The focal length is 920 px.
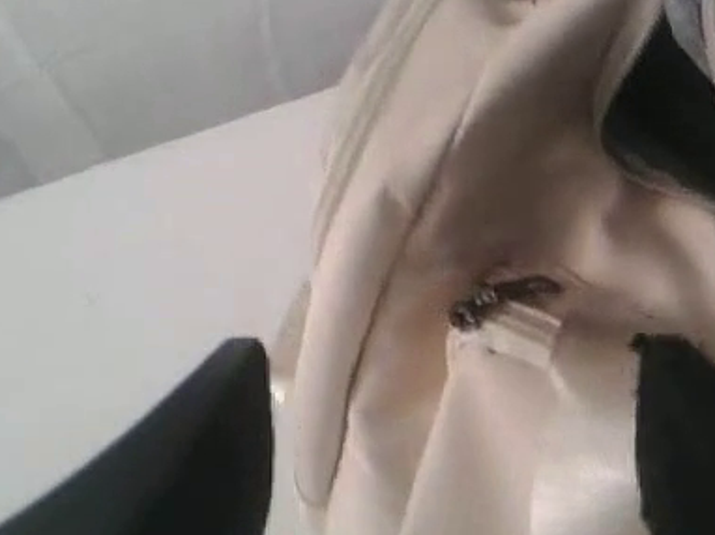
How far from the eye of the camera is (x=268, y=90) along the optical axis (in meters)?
0.763

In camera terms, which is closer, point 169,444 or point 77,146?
point 169,444

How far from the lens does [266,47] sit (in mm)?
736

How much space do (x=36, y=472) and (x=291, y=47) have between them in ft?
1.237

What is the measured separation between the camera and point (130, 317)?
581 mm

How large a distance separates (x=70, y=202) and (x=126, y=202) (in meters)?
0.053

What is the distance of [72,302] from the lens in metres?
0.612

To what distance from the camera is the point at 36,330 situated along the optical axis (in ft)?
1.976

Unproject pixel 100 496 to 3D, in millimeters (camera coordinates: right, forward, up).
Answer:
(-22, 84, -19)

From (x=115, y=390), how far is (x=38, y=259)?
17.0cm

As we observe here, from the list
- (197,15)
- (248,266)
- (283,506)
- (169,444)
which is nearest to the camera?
(169,444)

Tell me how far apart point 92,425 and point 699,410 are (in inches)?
18.33

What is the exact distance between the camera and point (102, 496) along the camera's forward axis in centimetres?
8.4

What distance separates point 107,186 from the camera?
2.323 feet

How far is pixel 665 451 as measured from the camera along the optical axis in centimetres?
10.4

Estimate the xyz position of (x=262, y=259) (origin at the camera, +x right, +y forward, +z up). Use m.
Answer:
(-0.058, 0.578, 0.006)

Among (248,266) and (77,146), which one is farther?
(77,146)

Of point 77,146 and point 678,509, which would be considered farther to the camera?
point 77,146

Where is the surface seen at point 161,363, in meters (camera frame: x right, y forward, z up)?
(-0.108, 0.539, -0.052)

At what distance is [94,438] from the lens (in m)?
0.513

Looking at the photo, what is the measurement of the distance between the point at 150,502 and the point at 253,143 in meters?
0.617

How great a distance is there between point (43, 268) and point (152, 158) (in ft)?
0.390

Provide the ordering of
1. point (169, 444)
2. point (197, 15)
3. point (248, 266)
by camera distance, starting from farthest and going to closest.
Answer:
point (197, 15) → point (248, 266) → point (169, 444)
